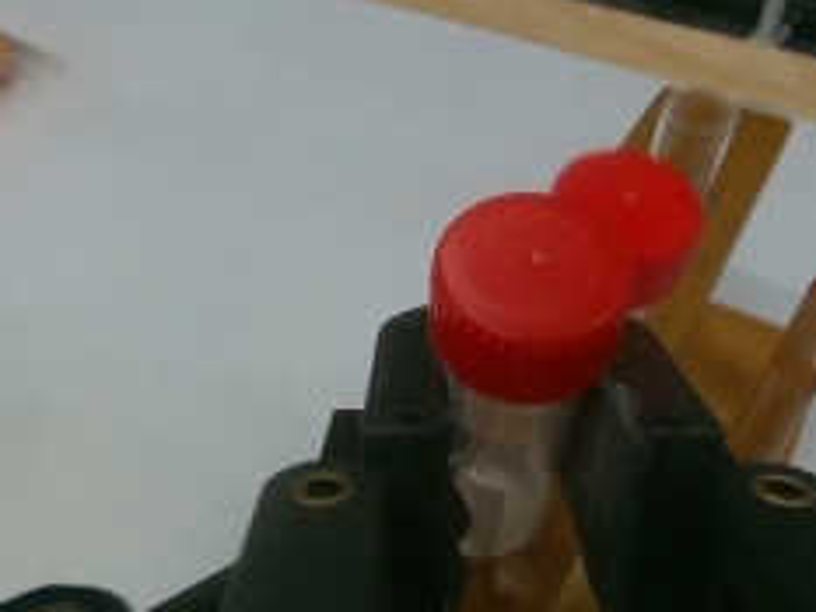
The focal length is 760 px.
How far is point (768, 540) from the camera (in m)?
0.06
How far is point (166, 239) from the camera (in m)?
0.30
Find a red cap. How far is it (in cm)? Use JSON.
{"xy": [632, 190], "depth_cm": 9.9}
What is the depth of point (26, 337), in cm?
26.4
